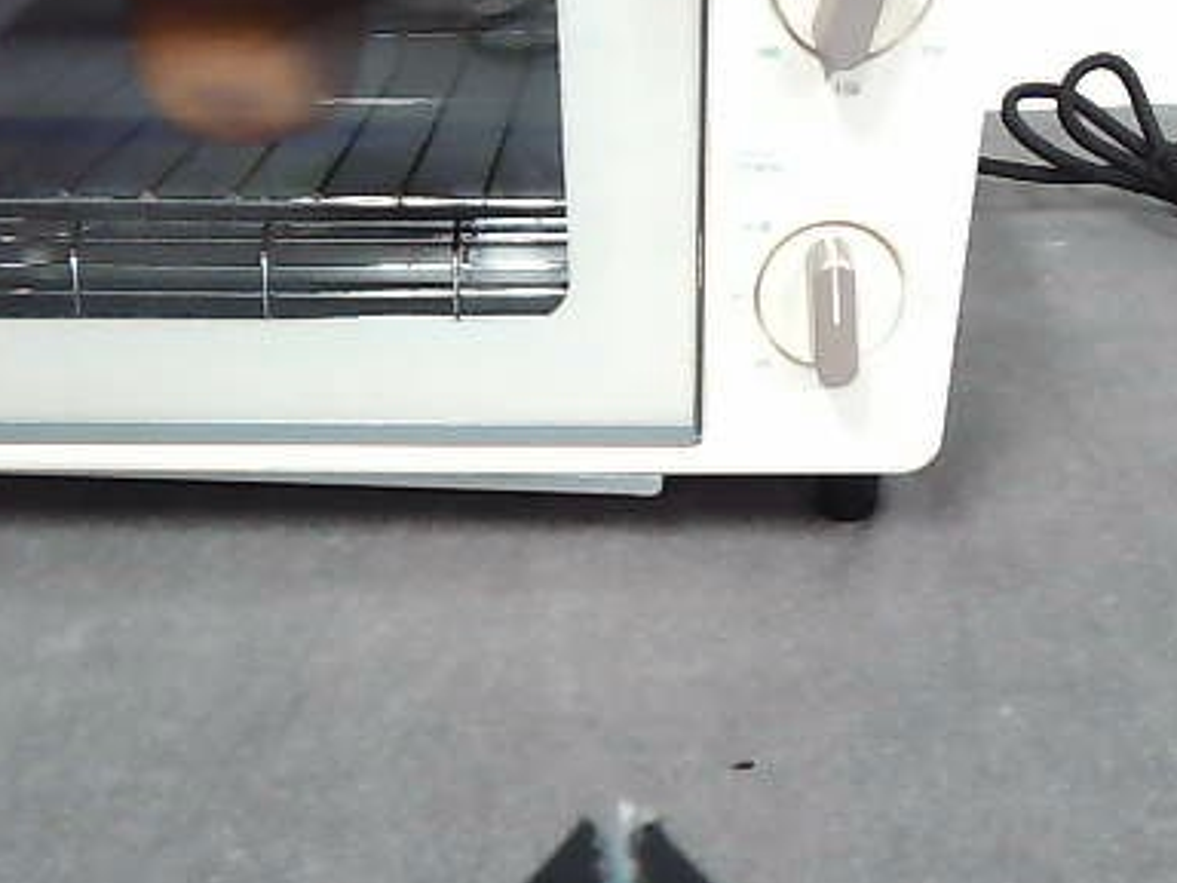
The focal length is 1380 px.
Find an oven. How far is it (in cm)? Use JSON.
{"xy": [219, 136], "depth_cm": 33.2}
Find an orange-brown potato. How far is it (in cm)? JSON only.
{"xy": [246, 38], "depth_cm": 31.7}
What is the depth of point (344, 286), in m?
0.351
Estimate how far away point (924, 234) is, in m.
0.334
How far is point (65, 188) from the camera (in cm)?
34.0
